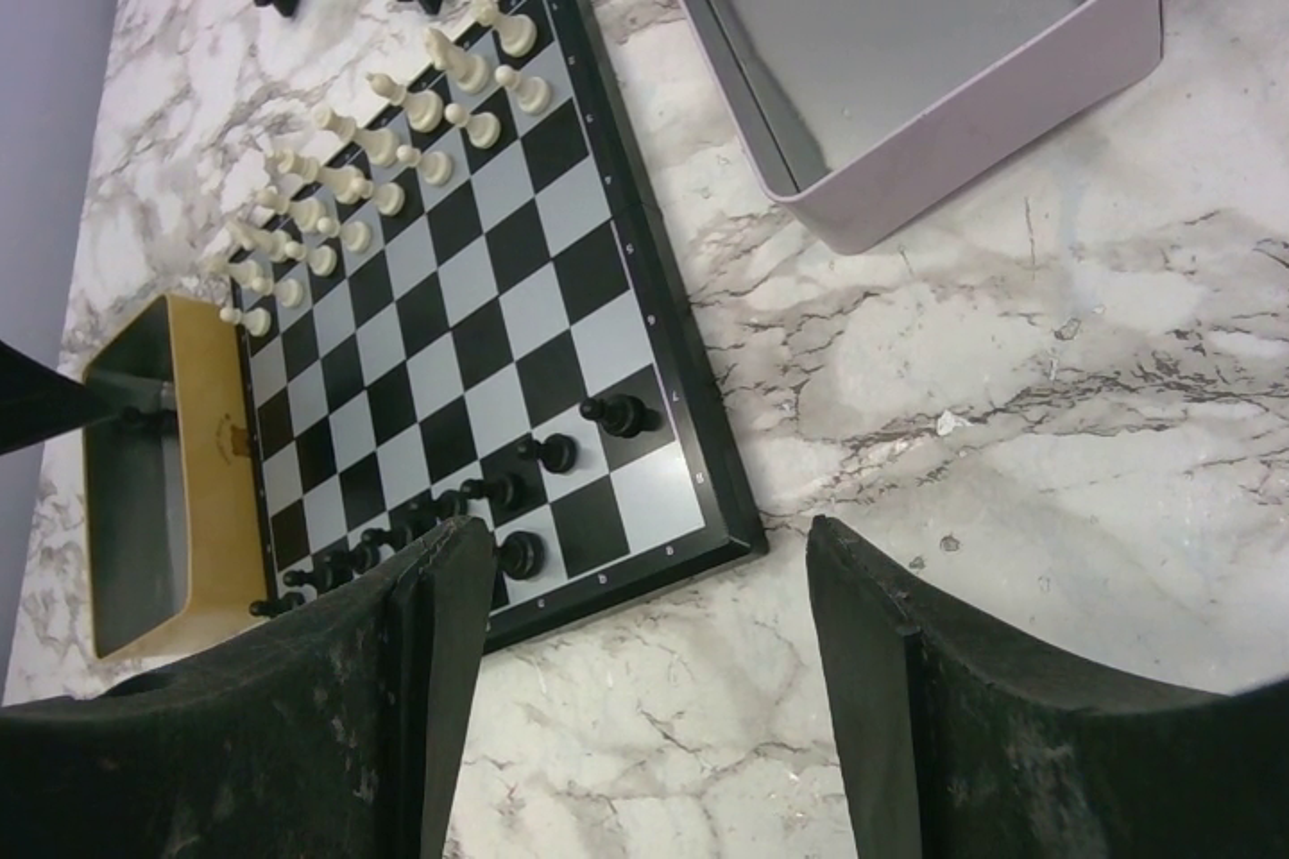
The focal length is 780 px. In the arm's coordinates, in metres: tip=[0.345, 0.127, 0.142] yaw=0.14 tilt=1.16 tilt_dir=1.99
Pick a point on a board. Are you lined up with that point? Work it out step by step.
Board: pixel (503, 312)
Going straight down, the gripper lands at: (871, 557)
Error right in the image ≈ -0.147 m
Error up in the image ≈ 0.109 m
Image right, in the arm's axes = (cos(yaw), sin(yaw)) = (cos(0.14), sin(0.14)) = (0.990, 0.140)
Image up, in the arm's axes = (-sin(yaw), cos(yaw)) = (-0.140, 0.990)
Move = error right × image right + error up × image up = -0.147 × (0.990, 0.140) + 0.109 × (-0.140, 0.990) = (-0.161, 0.087) m
New position = tip + move = (0.345, 0.127) + (-0.161, 0.087) = (0.184, 0.214) m
Distance to move = √((-0.161)² + 0.087²) = 0.183 m
Lined up (within 0.02 m)? 0.183 ≥ 0.02, so no
